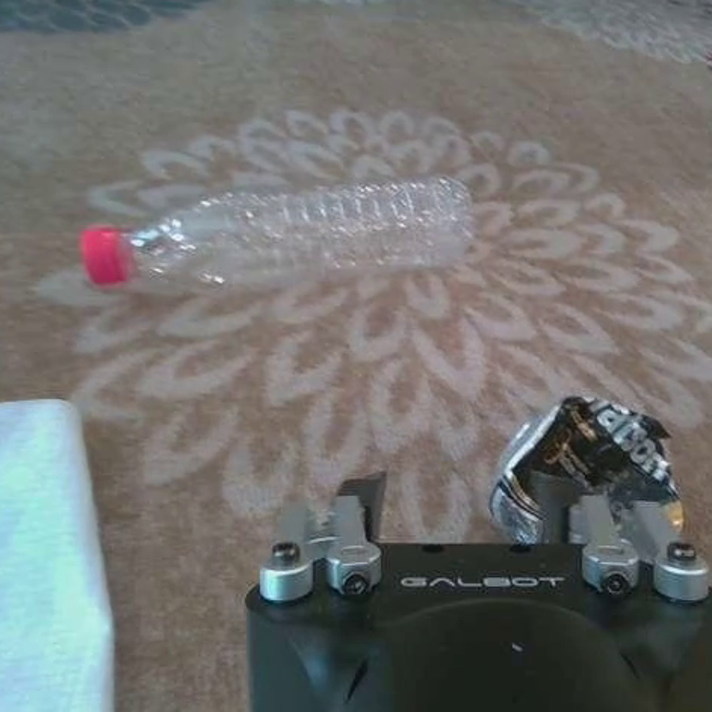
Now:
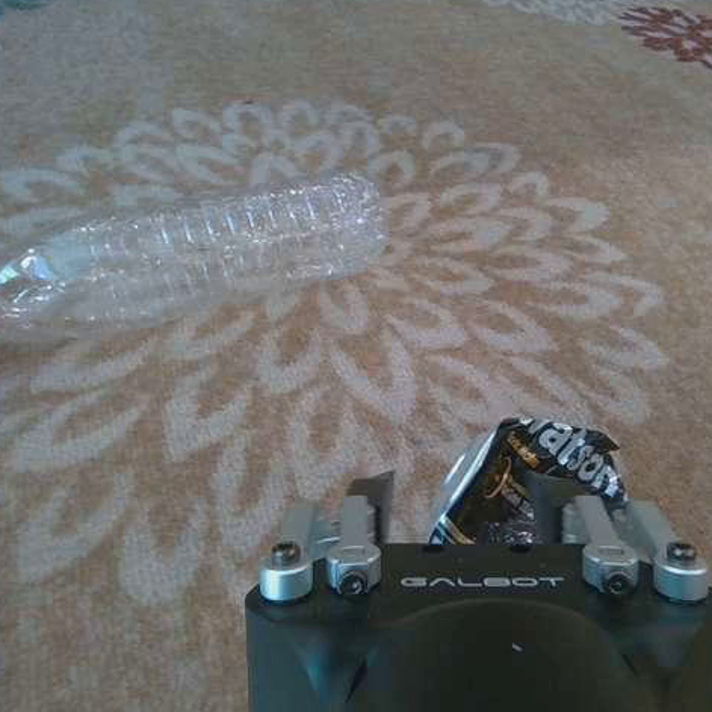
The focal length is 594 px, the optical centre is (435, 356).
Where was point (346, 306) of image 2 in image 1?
[430, 294]
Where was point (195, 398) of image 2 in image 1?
[294, 356]
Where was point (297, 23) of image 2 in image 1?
[401, 43]
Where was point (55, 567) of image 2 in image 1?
[170, 477]
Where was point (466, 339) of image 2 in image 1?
[535, 334]
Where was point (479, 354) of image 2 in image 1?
[546, 349]
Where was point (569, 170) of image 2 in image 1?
[644, 195]
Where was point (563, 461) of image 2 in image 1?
[618, 441]
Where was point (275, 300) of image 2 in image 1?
[367, 281]
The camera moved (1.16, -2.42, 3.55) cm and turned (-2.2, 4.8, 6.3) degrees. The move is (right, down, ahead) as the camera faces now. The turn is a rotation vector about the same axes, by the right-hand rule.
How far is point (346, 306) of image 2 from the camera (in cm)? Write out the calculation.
Same point in image 1: (430, 294)
Lens distortion: small
Without the rotation = (430, 294) rotated by (2.2, -4.8, -6.3) degrees = (372, 274)
Disparity in y = 274 - 306 = -32 px
Pixels from centre = 274 - 356 = -82 px
Depth = (focal length * move down - pixels from centre * move ahead) / disparity = (594 * (-2.42) - (-82) * 3.55) / (-32) = (-1437.48 - (-291.1)) / (-32) = -1146.38 / (-32) = 35.8 cm
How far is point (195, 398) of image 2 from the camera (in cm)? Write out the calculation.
Same point in image 1: (294, 356)
Lens distortion: small
Without the rotation = (294, 356) rotated by (2.2, -4.8, -6.3) degrees = (240, 352)
Disparity in y = 352 - 398 = -46 px
Pixels from centre = 352 - 356 = -4 px
Depth = (focal length * move down - pixels from centre * move ahead) / disparity = (594 * (-2.42) - (-4) * 3.55) / (-46) = (-1437.48 - (-14.2)) / (-46) = -1423.28 / (-46) = 30.9 cm
